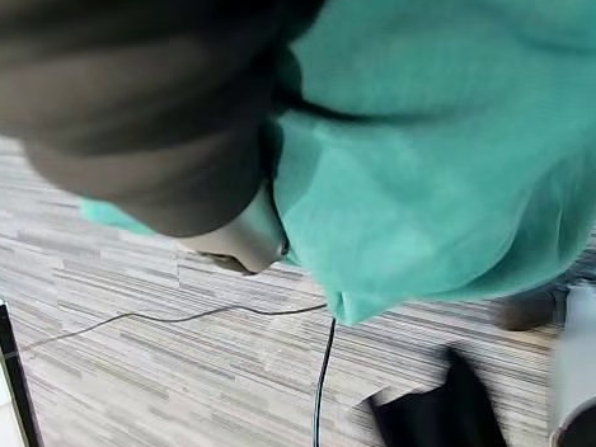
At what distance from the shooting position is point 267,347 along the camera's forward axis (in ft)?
3.541

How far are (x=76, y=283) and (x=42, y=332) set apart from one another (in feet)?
1.339

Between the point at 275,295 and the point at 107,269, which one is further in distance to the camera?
the point at 107,269

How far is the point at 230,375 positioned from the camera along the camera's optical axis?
1171 millimetres

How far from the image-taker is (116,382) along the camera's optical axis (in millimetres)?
1505

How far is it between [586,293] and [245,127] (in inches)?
29.35

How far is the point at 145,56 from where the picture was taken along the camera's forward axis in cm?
6.2

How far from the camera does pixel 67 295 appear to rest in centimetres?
157.7

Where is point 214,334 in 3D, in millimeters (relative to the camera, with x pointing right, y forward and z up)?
(-253, 1181, -337)

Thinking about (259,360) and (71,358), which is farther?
(71,358)

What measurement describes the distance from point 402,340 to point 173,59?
91.8cm

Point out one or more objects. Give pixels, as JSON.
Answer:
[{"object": "fabric", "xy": [459, 135]}]

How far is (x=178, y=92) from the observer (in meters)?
0.067

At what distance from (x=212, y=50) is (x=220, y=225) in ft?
0.158

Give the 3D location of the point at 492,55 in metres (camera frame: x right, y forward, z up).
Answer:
(0.049, 0.095, 0.043)

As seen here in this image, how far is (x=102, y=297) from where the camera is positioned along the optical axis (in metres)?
1.459

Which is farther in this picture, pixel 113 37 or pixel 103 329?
pixel 103 329

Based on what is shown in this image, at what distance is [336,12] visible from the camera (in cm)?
8.9
